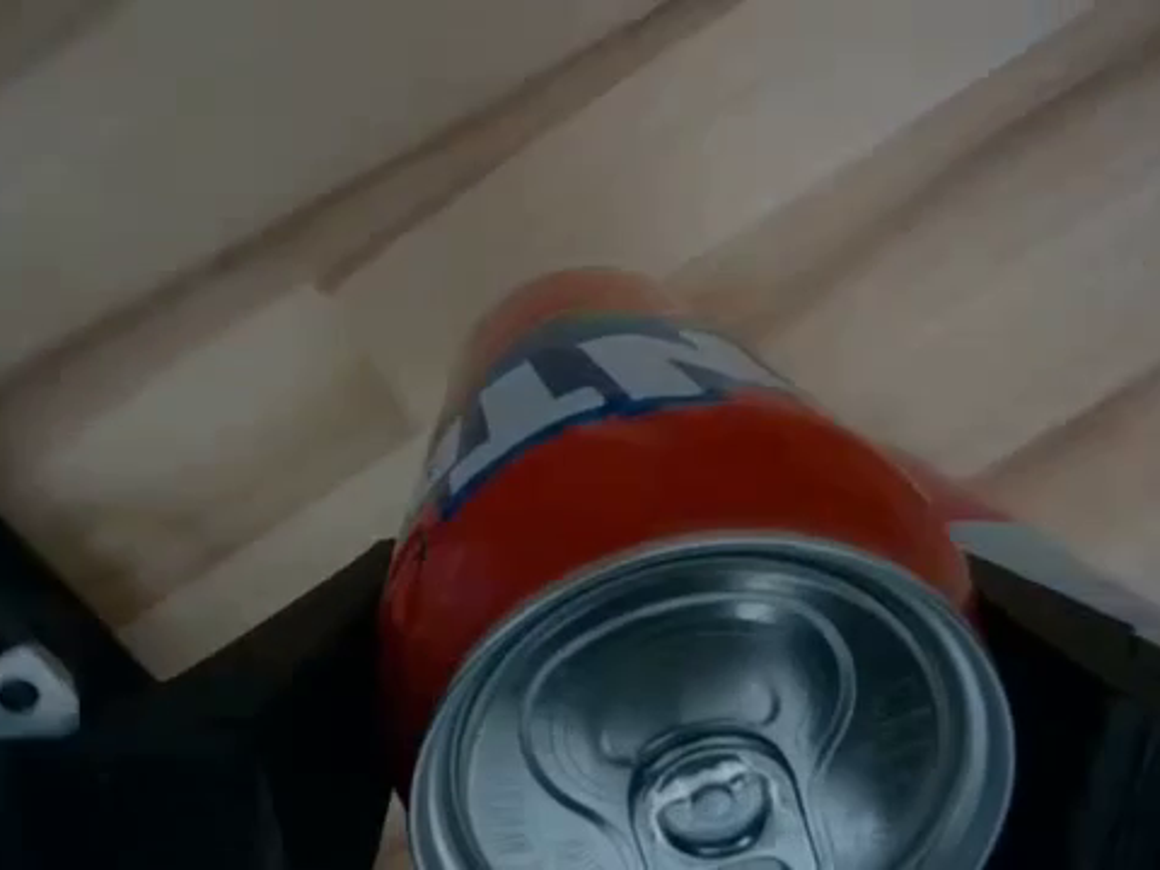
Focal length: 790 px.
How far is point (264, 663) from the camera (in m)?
0.07
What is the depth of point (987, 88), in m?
0.19
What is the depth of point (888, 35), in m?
0.19
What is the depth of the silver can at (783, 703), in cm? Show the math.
Real size ≈ 5.1 cm
Opposite edges: (443, 703), (1004, 703)
Apparent size = 1004 - 443 = 561 px
Depth = focal length × real size / apparent size = 790 × 5.1 / 561 = 7.2 cm
